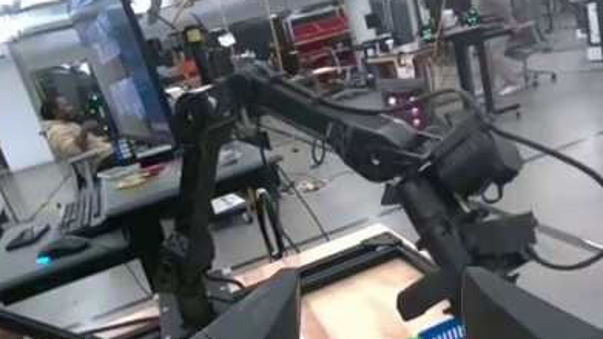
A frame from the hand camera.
Estimate how far from the lens pixel column 580, row 40 is.
[A] 10.4 ft
[B] 3.9 ft
[C] 17.0 ft
[D] 6.3 ft
Answer: [C]
Camera-to-pixel column 150, row 247 range?
[A] 8.0 ft
[B] 3.9 ft
Answer: [B]
So how far away from us is pixel column 463, row 63 in this picture?
[A] 8.0 ft
[B] 15.5 ft
Answer: [B]
